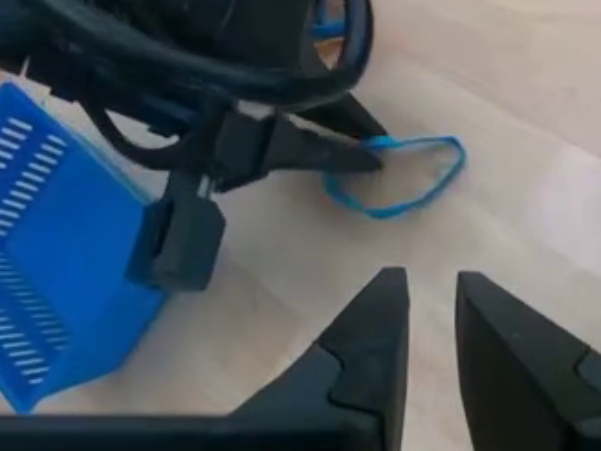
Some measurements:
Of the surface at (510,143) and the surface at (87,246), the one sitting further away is the surface at (87,246).
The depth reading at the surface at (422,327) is 275 mm.
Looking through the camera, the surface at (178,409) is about 330 mm away.
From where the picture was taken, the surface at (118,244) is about 371 mm away.
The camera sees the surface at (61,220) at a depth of 395 mm.
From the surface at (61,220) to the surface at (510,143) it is 280 mm.
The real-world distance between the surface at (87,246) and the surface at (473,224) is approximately 237 mm.
